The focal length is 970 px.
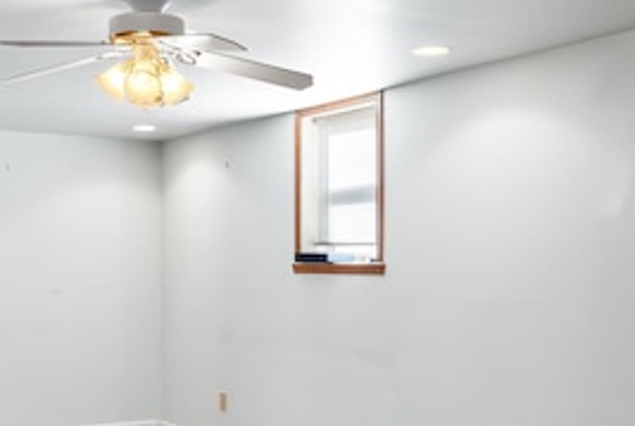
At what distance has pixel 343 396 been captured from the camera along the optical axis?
18.7ft

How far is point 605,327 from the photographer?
426 cm

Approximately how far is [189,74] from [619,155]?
6.99 ft

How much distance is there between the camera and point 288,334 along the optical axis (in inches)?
245

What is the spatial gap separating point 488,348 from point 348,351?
1133mm

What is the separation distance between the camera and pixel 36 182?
7.20 metres

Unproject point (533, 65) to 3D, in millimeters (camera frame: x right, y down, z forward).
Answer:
(989, -675, 4628)

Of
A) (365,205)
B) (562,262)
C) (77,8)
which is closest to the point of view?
(77,8)

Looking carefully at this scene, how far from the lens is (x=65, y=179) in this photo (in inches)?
288

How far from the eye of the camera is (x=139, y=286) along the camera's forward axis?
7.58 meters

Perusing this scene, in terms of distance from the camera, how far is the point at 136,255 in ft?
24.9

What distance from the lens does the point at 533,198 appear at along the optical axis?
4.60m

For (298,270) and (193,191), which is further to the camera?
(193,191)

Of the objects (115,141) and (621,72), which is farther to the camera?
(115,141)

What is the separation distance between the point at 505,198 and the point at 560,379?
894mm

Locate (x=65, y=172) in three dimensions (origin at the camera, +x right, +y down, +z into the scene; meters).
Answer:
(-1.93, -0.31, 7.32)

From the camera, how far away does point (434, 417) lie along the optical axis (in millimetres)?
5084

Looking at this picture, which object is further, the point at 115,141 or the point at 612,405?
the point at 115,141

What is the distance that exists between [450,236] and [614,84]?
1.16m

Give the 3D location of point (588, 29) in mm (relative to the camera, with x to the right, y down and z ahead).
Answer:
(1116, -755, 4191)

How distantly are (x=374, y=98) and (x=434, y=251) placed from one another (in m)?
0.97

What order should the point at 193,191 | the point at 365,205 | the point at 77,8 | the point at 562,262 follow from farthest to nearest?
1. the point at 193,191
2. the point at 365,205
3. the point at 562,262
4. the point at 77,8

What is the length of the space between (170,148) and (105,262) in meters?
1.03
